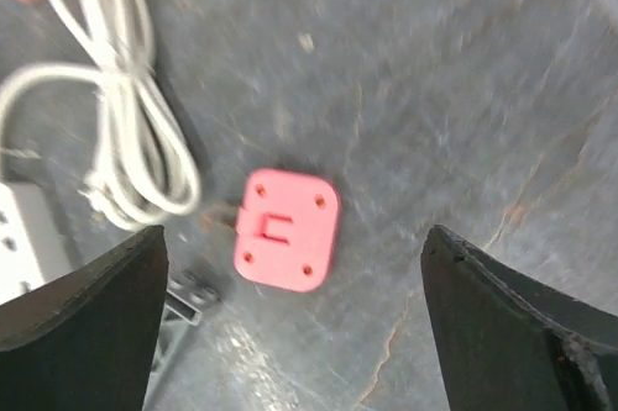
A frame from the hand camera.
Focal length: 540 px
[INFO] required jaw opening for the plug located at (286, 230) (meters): 0.059
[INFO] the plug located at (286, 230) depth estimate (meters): 0.307
